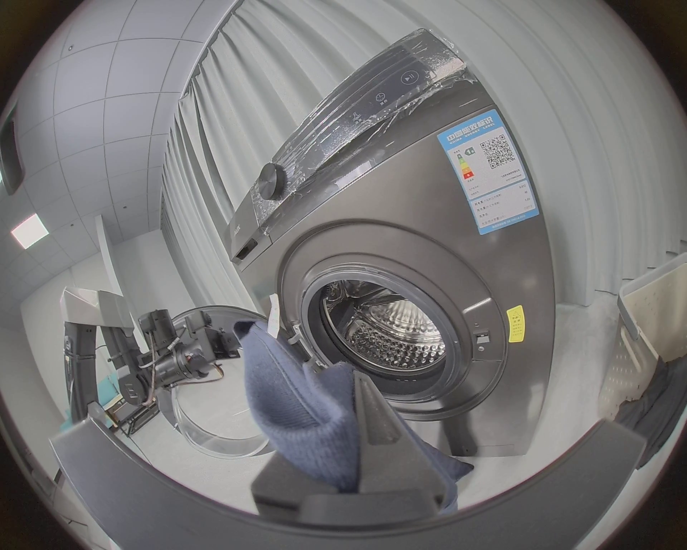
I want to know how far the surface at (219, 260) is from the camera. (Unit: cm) 140.3 centimeters
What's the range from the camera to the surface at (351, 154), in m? 0.199 meters
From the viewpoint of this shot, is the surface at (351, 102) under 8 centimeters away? no
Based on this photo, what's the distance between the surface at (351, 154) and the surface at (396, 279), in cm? 17.0 centimeters
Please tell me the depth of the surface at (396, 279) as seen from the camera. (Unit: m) 0.249 meters
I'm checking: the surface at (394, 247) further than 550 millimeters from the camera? no
